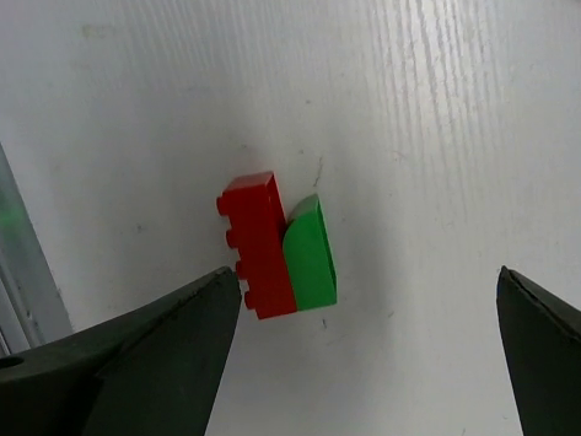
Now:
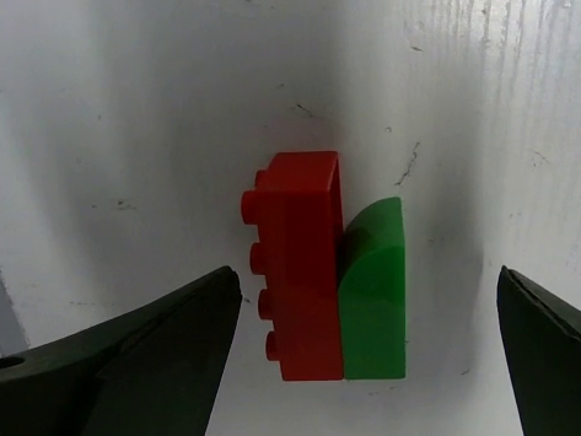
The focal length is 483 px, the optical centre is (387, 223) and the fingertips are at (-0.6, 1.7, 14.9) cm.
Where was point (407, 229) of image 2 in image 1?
[326, 214]
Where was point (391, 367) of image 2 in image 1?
[326, 298]
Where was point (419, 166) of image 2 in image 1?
[325, 172]
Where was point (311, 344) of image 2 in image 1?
[273, 291]
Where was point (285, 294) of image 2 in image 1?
[253, 262]
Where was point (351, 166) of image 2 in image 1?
[282, 178]
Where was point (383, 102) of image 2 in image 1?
[295, 136]
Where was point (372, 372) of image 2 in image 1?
[315, 303]
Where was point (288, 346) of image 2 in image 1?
[259, 297]
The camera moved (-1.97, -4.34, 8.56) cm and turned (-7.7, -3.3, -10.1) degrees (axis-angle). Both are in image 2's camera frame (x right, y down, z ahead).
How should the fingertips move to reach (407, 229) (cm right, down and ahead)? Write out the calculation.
Same point in image 1: (326, 214)
Lens distortion: small
Corrected for the turn = (326, 214) rotated by (7.7, 3.3, 10.1) degrees = (362, 141)
Shift in y = 141 - 229 = -88 px
Pixels from centre = 141 - 223 = -82 px
Depth = (focal length * move down - pixels from centre * move ahead) / shift = (483 * (-4.34) - (-82) * 8.56) / (-88) = (-2096.22 - (-701.92)) / (-88) = -1394.3 / (-88) = 15.8 cm
Right of the camera = (x - centre x) * depth / focal length = (407 - 387) * 15.8 / 483 = 0.7 cm
Down from the camera = (y - centre y) * depth / focal length = (229 - 223) * 15.8 / 483 = 0.2 cm
Offset = (right, down, depth) - fingertips = (0.7, 0.2, 15.8) - (-0.6, 1.7, 14.9) = (1.3, -1.5, 0.9) cm
If I closed now, would that point be between the fingertips? no
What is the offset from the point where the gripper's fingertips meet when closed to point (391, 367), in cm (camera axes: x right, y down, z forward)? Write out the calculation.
Same point in image 1: (326, 298)
Lens distortion: small
Corrected for the turn = (326, 298) rotated by (7.7, 3.3, 10.1) degrees = (348, 223)
Shift in y = 223 - 367 = -144 px
Pixels from centre = 223 - 223 = 0 px
Depth = (focal length * move down - pixels from centre * move ahead) / shift = (483 * (-4.34) - 0 * 8.56) / (-144) = (-2096.22 - 0) / (-144) = -2096.22 / (-144) = 14.6 cm
Right of the camera = (x - centre x) * depth / focal length = (391 - 387) * 14.6 / 483 = 0.1 cm
Down from the camera = (y - centre y) * depth / focal length = (367 - 223) * 14.6 / 483 = 4.4 cm
Offset = (right, down, depth) - fingertips = (0.1, 4.4, 14.6) - (-0.6, 1.7, 14.9) = (0.7, 2.7, -0.3) cm
If I closed now, would that point be between the fingertips? maybe
